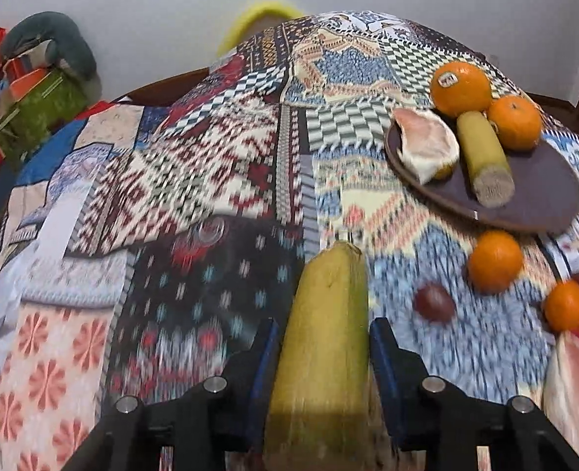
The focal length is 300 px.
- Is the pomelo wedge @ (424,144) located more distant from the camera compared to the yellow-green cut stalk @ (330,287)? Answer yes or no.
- yes
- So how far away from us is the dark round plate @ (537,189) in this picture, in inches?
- It's 7.9 inches away.
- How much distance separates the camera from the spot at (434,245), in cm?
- Around 18.2 centimetres.
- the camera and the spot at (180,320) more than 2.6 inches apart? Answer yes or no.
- yes
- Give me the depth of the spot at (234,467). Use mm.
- Roughly 106 millimetres from the viewpoint.
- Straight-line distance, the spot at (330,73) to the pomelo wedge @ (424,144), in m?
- Looks like 0.238 metres.
